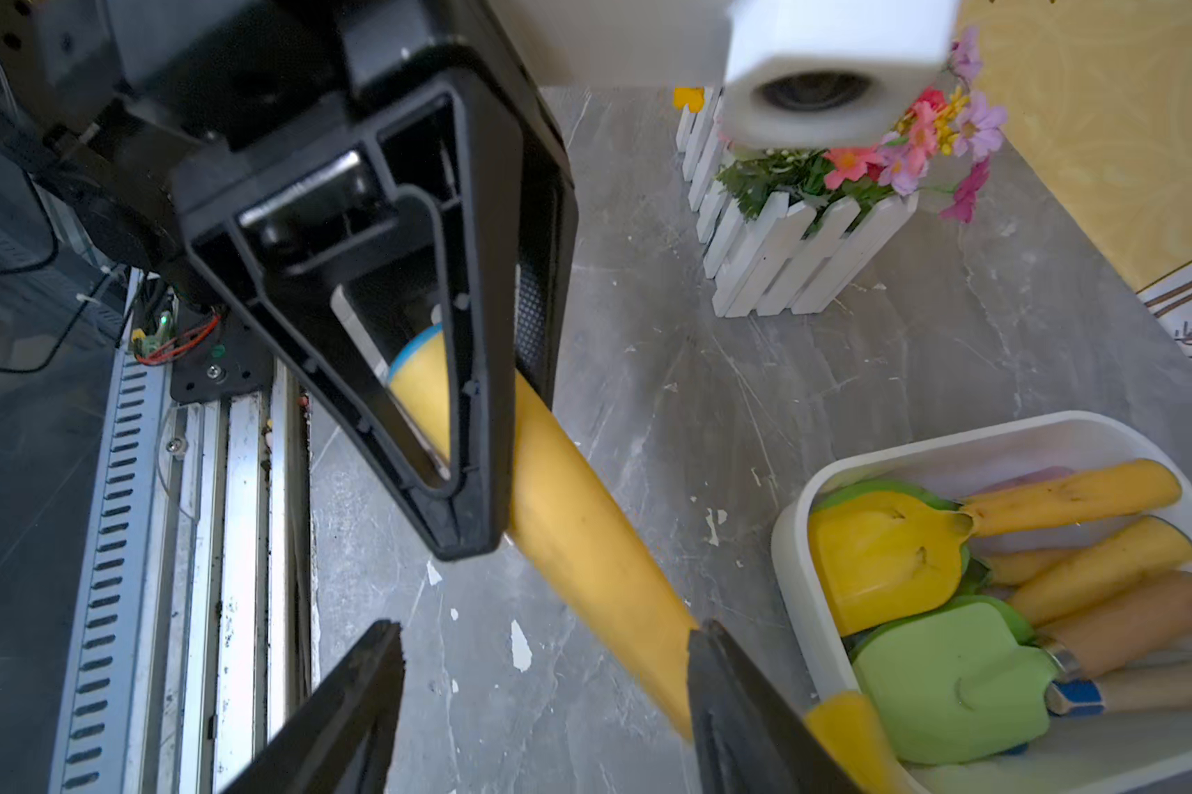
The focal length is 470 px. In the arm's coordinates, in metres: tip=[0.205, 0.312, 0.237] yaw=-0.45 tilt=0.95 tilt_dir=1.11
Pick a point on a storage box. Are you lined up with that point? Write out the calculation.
Storage box: at (796, 538)
Where the gripper would land if it went straight down: (529, 645)
Error right in the image: about 0.150 m
Error up in the image: about 0.053 m
Image right, in the arm's axes = (cos(yaw), sin(yaw)) = (cos(-0.45), sin(-0.45)) = (0.900, -0.435)
Image up, in the arm's axes = (-sin(yaw), cos(yaw)) = (0.435, 0.900)
Move = error right * image right + error up * image up = 0.150 * (0.900, -0.435) + 0.053 * (0.435, 0.900) = (0.158, -0.018) m
New position = tip + move = (0.205, 0.312) + (0.158, -0.018) = (0.363, 0.294) m
Distance to move = sqrt(0.158^2 + (-0.018)^2) = 0.159 m
Lined up (within 0.02 m)? 0.159 >= 0.02, so no
